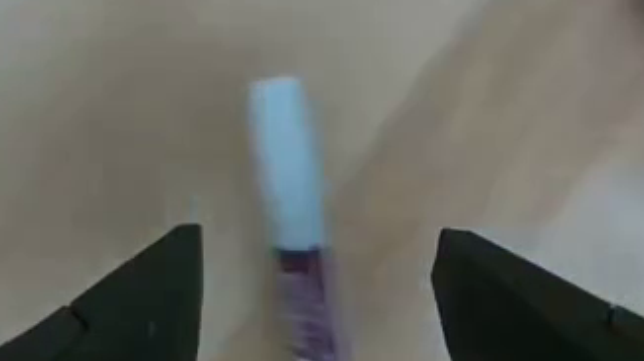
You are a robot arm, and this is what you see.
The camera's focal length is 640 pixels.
| depth at the spot at x=538, y=344 | 0.079 metres |
| the spot at x=151, y=288 vs the spot at x=54, y=265 closest | the spot at x=151, y=288 |
| range the spot at x=405, y=245 to the spot at x=255, y=36 | 0.053 metres |
| camera depth of the spot at x=4, y=306 | 0.109 metres |
| depth to the spot at x=405, y=245 | 0.135 metres |
| camera range to the spot at x=279, y=97 | 0.117 metres |
| viewer distance to the spot at x=255, y=36 | 0.113 metres |
| range the spot at x=151, y=288 to the spot at x=54, y=265 | 0.041 metres |
